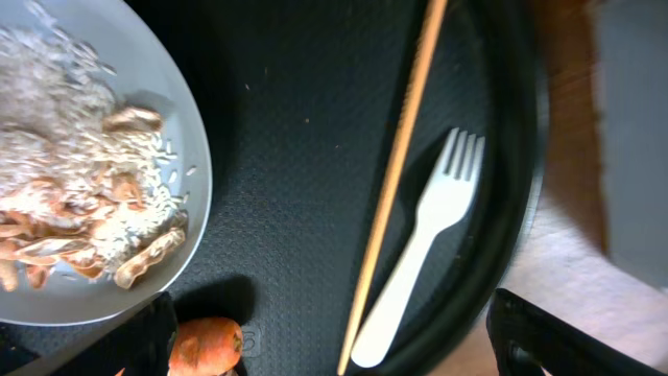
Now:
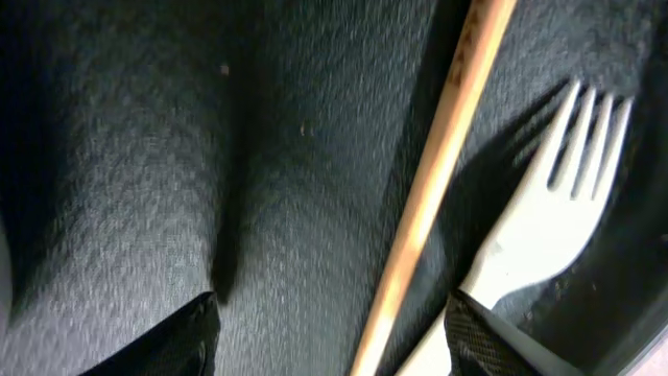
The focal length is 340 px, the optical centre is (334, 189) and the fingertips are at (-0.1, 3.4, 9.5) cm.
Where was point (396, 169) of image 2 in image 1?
[378, 167]
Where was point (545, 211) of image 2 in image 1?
[447, 187]
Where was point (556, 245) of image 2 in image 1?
[455, 204]
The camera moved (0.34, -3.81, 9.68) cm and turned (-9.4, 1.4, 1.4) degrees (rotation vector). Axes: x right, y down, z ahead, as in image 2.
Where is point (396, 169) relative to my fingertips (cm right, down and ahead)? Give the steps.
Same point in image 1: (378, 167)
Lens distortion: small
With the camera's turn undone = (378, 167) rotated by (9.4, -1.4, -1.4) degrees = (369, 109)
Shift in y = 109 - 169 = -60 px
Pixels from centre = 109 - 189 = -80 px
Depth = (focal length × move down - pixels from centre × move ahead) / shift = (340 × (-3.81) - (-80) × 9.68) / (-60) = (-1295.4 - (-774.4)) / (-60) = -521 / (-60) = 8.7 cm
Right of the camera = (x - centre x) × depth / focal length = (396 - 334) × 8.7 / 340 = 1.6 cm
Down from the camera = (y - centre y) × depth / focal length = (169 - 189) × 8.7 / 340 = -0.5 cm
From the fingertips = (right, down, depth) - fingertips = (1.6, -0.5, 8.7) - (-0.1, 3.4, 9.5) = (1.7, -3.9, -0.8) cm
If I closed now, would that point be between the fingertips? no
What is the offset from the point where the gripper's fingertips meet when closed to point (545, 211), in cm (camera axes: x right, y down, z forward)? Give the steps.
Same point in image 1: (447, 187)
Lens distortion: small
With the camera's turn undone = (447, 187) rotated by (9.4, -1.4, -1.4) degrees = (439, 128)
Shift in x = 439 - 545 = -106 px
Pixels from centre = 439 - 334 = 105 px
Depth = (focal length × move right - pixels from centre × move ahead) / shift = (340 × 0.34 - 105 × 9.68) / (-106) = (115.6 - 1016.4) / (-106) = -900.8 / (-106) = 8.5 cm
Right of the camera = (x - centre x) × depth / focal length = (545 - 334) × 8.5 / 340 = 5.3 cm
Down from the camera = (y - centre y) × depth / focal length = (211 - 189) × 8.5 / 340 = 0.6 cm
From the fingertips = (right, down, depth) - fingertips = (5.3, 0.6, 8.5) - (-0.1, 3.4, 9.5) = (5.4, -2.8, -1.0) cm
If I closed now, would that point be between the fingertips? no
